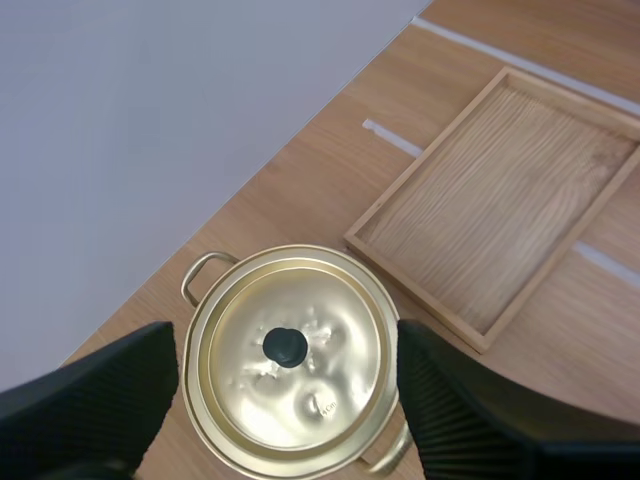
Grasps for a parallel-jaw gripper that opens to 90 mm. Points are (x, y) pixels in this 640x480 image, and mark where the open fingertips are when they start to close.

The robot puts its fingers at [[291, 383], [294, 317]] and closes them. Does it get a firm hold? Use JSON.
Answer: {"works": true}

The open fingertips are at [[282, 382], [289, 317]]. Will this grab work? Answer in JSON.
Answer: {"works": true}

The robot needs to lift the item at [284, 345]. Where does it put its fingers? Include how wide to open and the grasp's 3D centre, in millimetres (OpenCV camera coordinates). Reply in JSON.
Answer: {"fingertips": [[286, 384], [289, 316]], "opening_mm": 48, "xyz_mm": [-27, 84, 285]}

